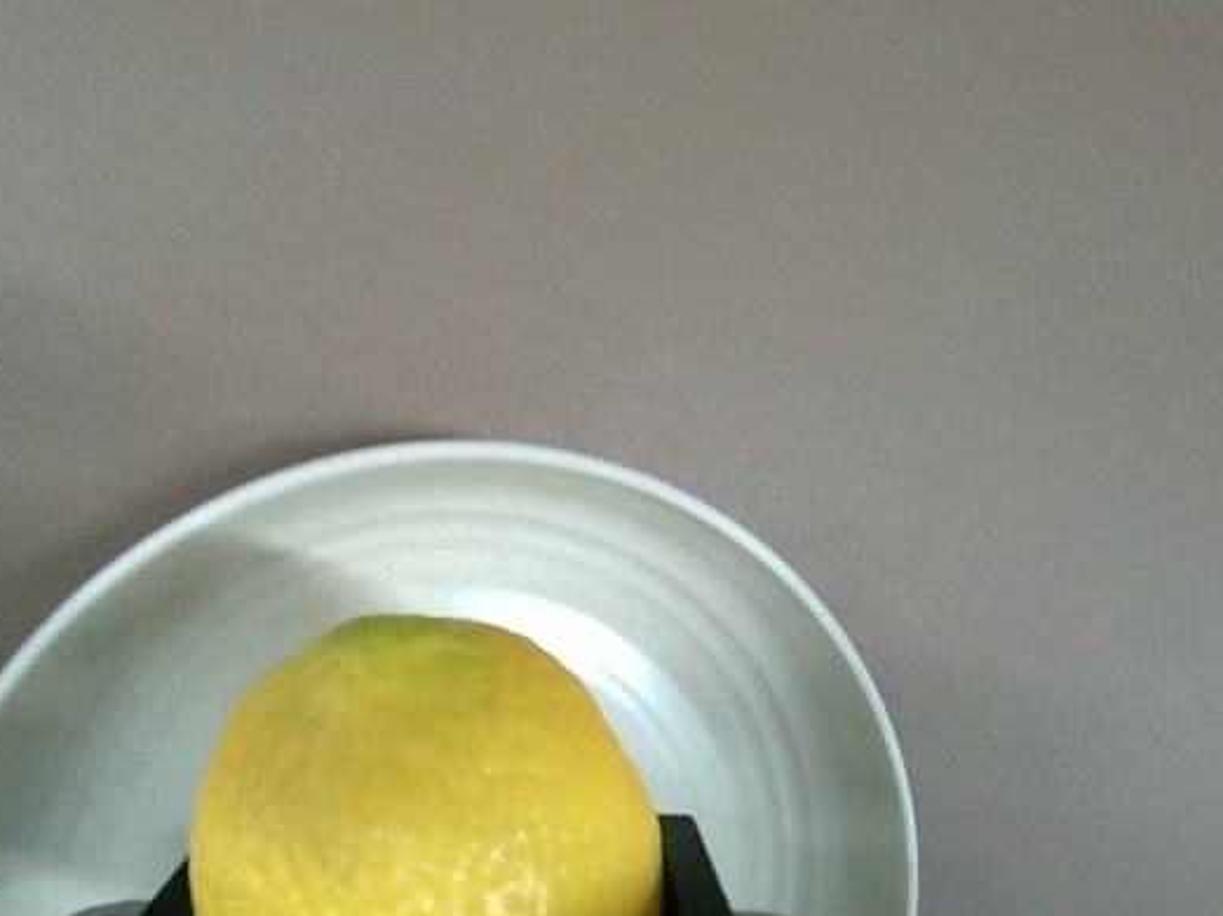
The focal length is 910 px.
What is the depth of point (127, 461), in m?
0.17
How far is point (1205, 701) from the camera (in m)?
0.24
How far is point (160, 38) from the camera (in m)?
0.17
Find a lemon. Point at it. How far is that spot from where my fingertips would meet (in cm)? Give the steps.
Where the fingertips would meet: pixel (459, 878), depth ≈ 16.4 cm
Lemon: pixel (428, 830), depth ≈ 9.9 cm
Forward = object depth − fingertip depth = 9.9 − 16.4 = -6.5 cm
Right of the fingertips ≈ 0.1 cm
Down from the fingertips ≈ -3.0 cm
Straight-line distance = √(forward² + right² + down²) = √((-6.5)² + 0.1² + (-3.0)²) = 7.2 cm
